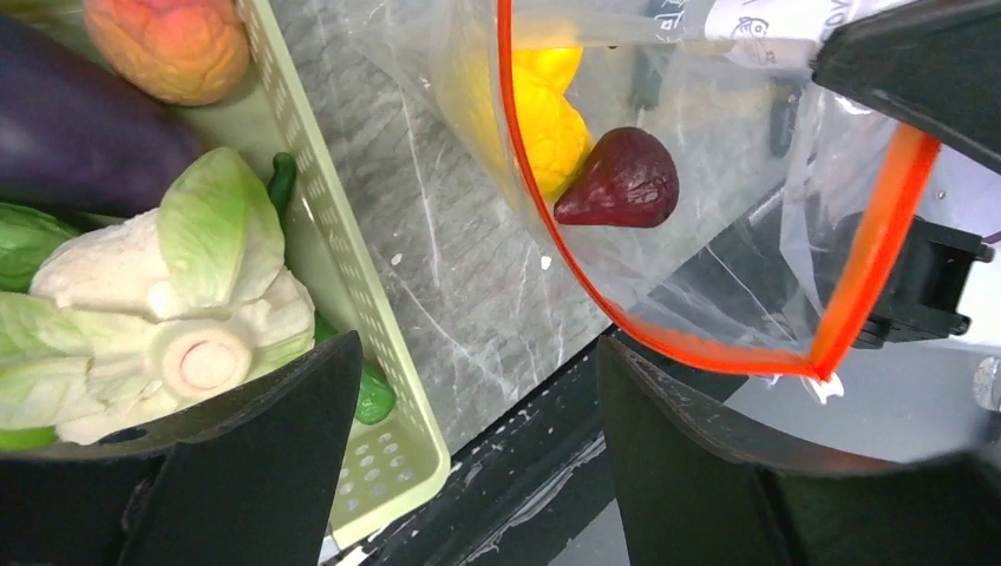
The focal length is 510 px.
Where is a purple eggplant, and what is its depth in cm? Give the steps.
Position in the image: (98, 150)
Endpoints: (32, 204), (107, 70)
Apparent span = sqrt((107 - 32)^2 + (204 - 70)^2) = 154 px
Physical span ≈ 6.5 cm
Distance from the camera = focal length * physical span / apparent span = 510 * 6.5 / 154 = 21.5 cm
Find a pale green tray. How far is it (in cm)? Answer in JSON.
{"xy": [394, 472], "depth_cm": 26.8}
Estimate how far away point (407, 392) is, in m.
0.260
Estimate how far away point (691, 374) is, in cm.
42.8
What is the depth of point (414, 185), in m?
0.322
